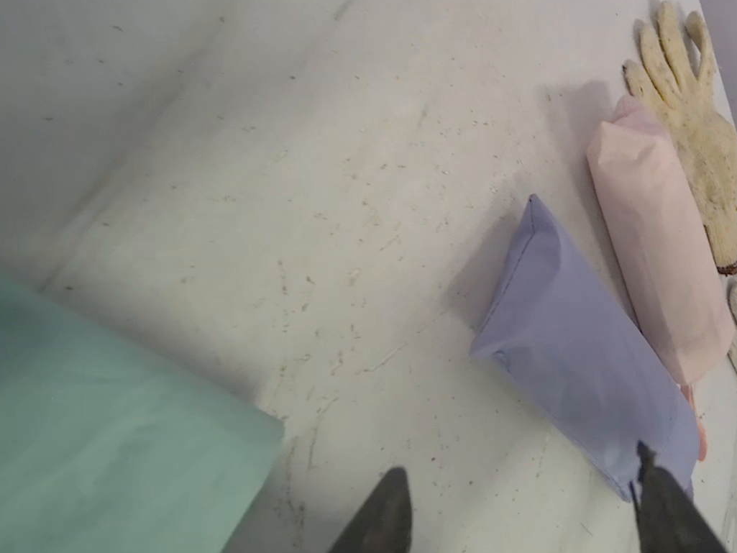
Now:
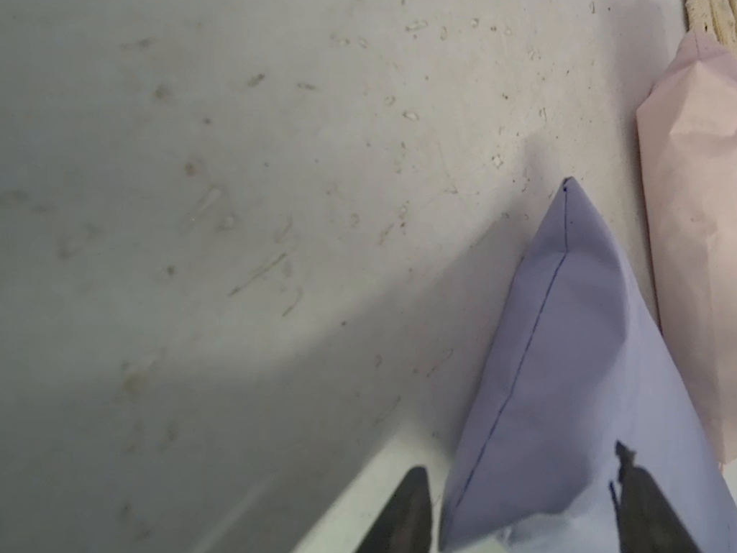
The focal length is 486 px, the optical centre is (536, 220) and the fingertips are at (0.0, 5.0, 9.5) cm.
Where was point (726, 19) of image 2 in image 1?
[664, 78]
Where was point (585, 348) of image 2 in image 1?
[538, 275]
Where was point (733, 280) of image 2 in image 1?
[659, 249]
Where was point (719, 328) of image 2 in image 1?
[658, 283]
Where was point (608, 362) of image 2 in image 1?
[549, 281]
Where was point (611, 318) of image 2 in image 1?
[553, 260]
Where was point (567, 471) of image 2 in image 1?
[521, 321]
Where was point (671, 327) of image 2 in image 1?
[634, 292]
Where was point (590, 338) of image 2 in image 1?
[541, 271]
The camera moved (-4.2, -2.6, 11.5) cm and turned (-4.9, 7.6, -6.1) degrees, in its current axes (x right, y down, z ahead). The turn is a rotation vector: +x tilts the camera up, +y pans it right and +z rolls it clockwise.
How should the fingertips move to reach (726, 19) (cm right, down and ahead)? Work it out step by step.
In image 1: (664, 78)
Lens distortion: small
With the camera's turn undone = (664, 78) rotated by (4.9, -7.6, 6.1) degrees = (616, 48)
Parallax in x = 616 - 726 = -110 px
Pixels from centre = 616 - 536 = 80 px
Depth = (focal length * move right - pixels from centre * move ahead) / parallax = (486 * (-4.2) - 80 * 11.5) / (-110) = (-2041.2 - 920) / (-110) = -2961.2 / (-110) = 26.9 cm
Right of the camera: about 10.6 cm
Down from the camera: about -10.4 cm
Offset = (right, down, depth) - fingertips = (10.6, -10.4, 26.9) - (0.0, 5.0, 9.5) = (10.6, -15.4, 17.4) cm
Is that point where the fingertips would close? no
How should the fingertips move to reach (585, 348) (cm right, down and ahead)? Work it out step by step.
In image 1: (538, 275)
Lens distortion: small
With the camera's turn undone = (538, 275) rotated by (4.9, -7.6, 6.1) degrees = (470, 230)
Parallax in y = 230 - 348 = -118 px
Pixels from centre = 230 - 220 = 10 px
Depth = (focal length * move down - pixels from centre * move ahead) / parallax = (486 * (-2.6) - 10 * 11.5) / (-118) = (-1263.6 - 115) / (-118) = -1378.6 / (-118) = 11.7 cm
Right of the camera: about 1.2 cm
Down from the camera: about 2.9 cm
Offset = (right, down, depth) - fingertips = (1.2, 2.9, 11.7) - (0.0, 5.0, 9.5) = (1.2, -2.1, 2.2) cm
Is that point where the fingertips would close? no
